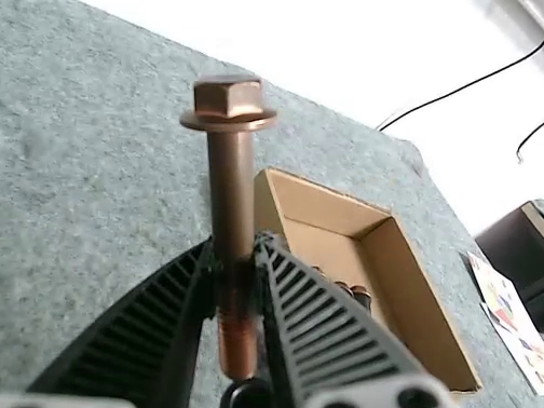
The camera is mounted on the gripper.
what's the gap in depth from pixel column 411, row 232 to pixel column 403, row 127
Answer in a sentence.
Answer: Along the optical axis, pixel column 403, row 127 is offset behind pixel column 411, row 232 by 7.3 inches.
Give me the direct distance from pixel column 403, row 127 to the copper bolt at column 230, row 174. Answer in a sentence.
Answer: Pixel column 403, row 127 and the copper bolt at column 230, row 174 sit about 26.7 inches from each other.
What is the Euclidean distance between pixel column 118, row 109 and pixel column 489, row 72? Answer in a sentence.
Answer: The distance separating pixel column 118, row 109 and pixel column 489, row 72 is roughly 22.7 inches.
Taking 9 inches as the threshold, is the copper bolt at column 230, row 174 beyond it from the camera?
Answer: No.
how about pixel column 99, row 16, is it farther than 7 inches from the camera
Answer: Yes.
